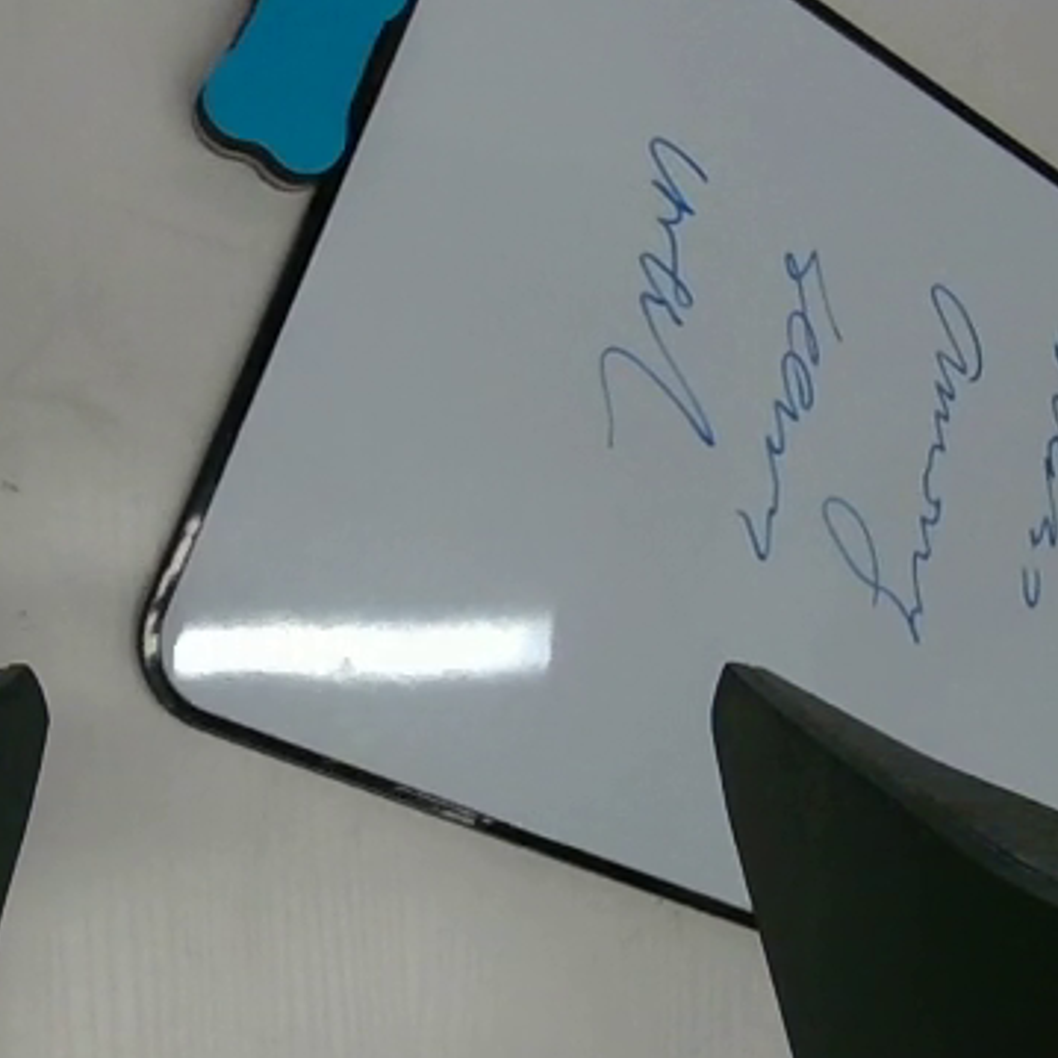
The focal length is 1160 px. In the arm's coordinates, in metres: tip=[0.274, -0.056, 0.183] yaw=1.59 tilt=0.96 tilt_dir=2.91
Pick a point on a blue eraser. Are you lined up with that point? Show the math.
Blue eraser: at (278, 95)
Where the gripper would land if lowered straight down: (171, 640)
Error right in the image: about 0.026 m
Error up in the image: about 0.149 m
Image right, in the arm's axes = (cos(yaw), sin(yaw)) = (cos(1.59), sin(1.59)) = (-0.019, 1.000)
Image up, in the arm's axes = (-sin(yaw), cos(yaw)) = (-1.000, -0.019)
Move = error right * image right + error up * image up = 0.026 * (-0.019, 1.000) + 0.149 * (-1.000, -0.019) = (-0.149, 0.023) m
Target = tip + move = (0.274, -0.056) + (-0.149, 0.023) = (0.125, -0.033) m
Length of the move = sqrt((-0.149)^2 + 0.023^2) = 0.151 m
Lined up (within 0.02 m)? 0.151 >= 0.02, so no
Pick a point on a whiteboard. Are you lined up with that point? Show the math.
Whiteboard: at (685, 349)
Where the gripper would land if lowered straight down: (171, 640)
Error right in the image: about 0.164 m
Error up in the image: about 0.091 m
Image right, in the arm's axes = (cos(yaw), sin(yaw)) = (cos(1.59), sin(1.59)) = (-0.019, 1.000)
Image up, in the arm's axes = (-sin(yaw), cos(yaw)) = (-1.000, -0.019)
Move = error right * image right + error up * image up = 0.164 * (-0.019, 1.000) + 0.091 * (-1.000, -0.019) = (-0.094, 0.162) m
Target = tip + move = (0.274, -0.056) + (-0.094, 0.162) = (0.180, 0.106) m
Length of the move = sqrt((-0.094)^2 + 0.162^2) = 0.187 m
Lined up (within 0.02 m)? 0.187 >= 0.02, so no
